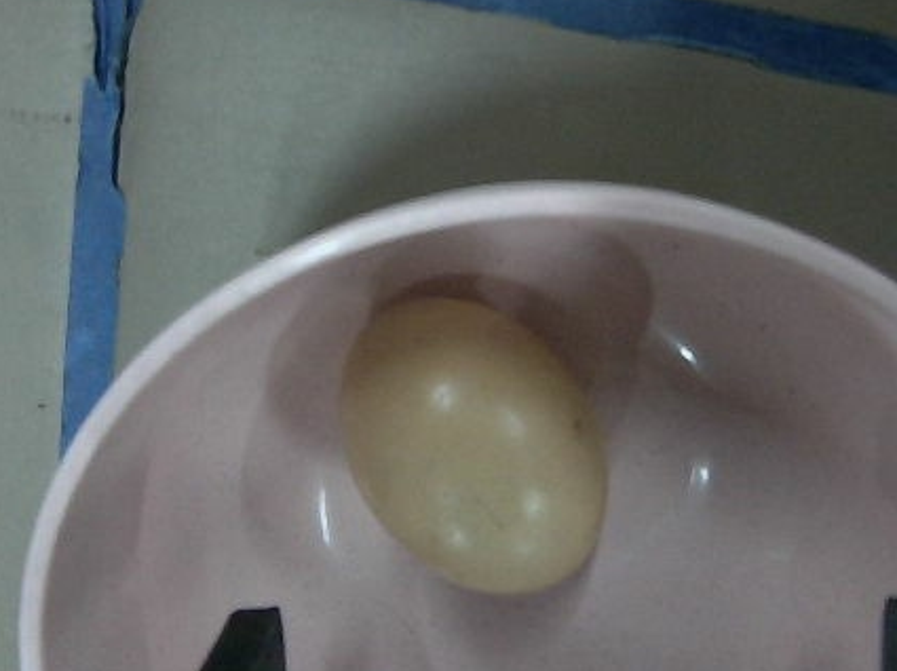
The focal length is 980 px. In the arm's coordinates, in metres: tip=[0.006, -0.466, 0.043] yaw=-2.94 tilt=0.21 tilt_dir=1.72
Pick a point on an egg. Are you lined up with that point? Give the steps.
Egg: at (478, 461)
Going straight down, the gripper lands at: (569, 576)
Error right in the image ≈ -0.016 m
Error up in the image ≈ 0.023 m
Image right, in the arm's axes = (cos(yaw), sin(yaw)) = (cos(-2.94), sin(-2.94)) = (-0.980, -0.200)
Image up, in the arm's axes = (-sin(yaw), cos(yaw)) = (0.200, -0.980)
Move = error right × image right + error up × image up = -0.016 × (-0.980, -0.200) + 0.023 × (0.200, -0.980) = (0.020, -0.019) m
Goal = tip + move = (0.006, -0.466) + (0.020, -0.019) = (0.026, -0.485) m
Length of the move = √(0.020² + (-0.019)²) = 0.028 m
Lined up (within 0.02 m)? 0.028 ≥ 0.02, so no
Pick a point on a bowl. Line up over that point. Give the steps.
Bowl: at (819, 454)
Going straight down, the gripper lands at: (569, 576)
Error right in the image ≈ 0.047 m
Error up in the image ≈ 0.018 m
Image right, in the arm's axes = (cos(yaw), sin(yaw)) = (cos(-2.94), sin(-2.94)) = (-0.980, -0.200)
Image up, in the arm's axes = (-sin(yaw), cos(yaw)) = (0.200, -0.980)
Move = error right × image right + error up × image up = 0.047 × (-0.980, -0.200) + 0.018 × (0.200, -0.980) = (-0.042, -0.027) m
Goal = tip + move = (0.006, -0.466) + (-0.042, -0.027) = (-0.036, -0.493) m
Length of the move = √((-0.042)² + (-0.027)²) = 0.050 m
Lined up to begin with (within 0.02 m)? 0.050 ≥ 0.02, so no
